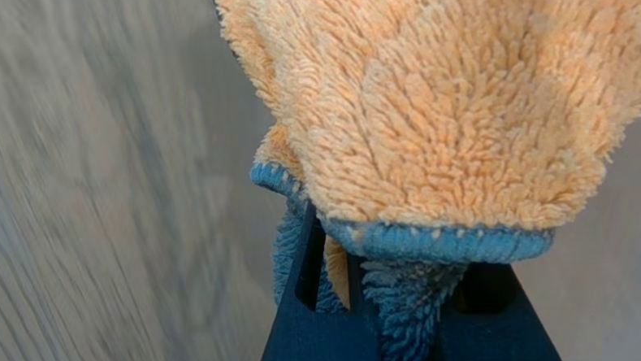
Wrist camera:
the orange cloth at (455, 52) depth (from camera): 64 mm.
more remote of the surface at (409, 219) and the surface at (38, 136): The surface at (38, 136).
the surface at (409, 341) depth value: 85 mm.
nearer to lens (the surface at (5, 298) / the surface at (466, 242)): The surface at (466, 242).
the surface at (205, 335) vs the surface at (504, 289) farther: The surface at (205, 335).
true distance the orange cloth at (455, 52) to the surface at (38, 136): 280 mm.
